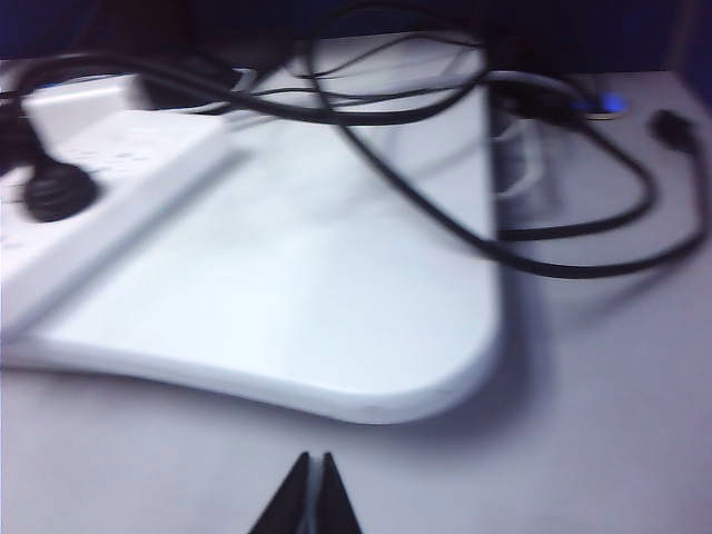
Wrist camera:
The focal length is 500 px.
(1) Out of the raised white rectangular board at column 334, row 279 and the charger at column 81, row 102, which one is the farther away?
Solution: charger
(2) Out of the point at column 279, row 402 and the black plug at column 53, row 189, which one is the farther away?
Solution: black plug at column 53, row 189
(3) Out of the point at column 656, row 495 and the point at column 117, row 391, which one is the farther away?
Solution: point at column 117, row 391
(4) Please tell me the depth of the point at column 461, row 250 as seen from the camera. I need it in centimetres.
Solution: 23.6
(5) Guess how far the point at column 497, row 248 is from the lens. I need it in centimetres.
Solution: 23.2
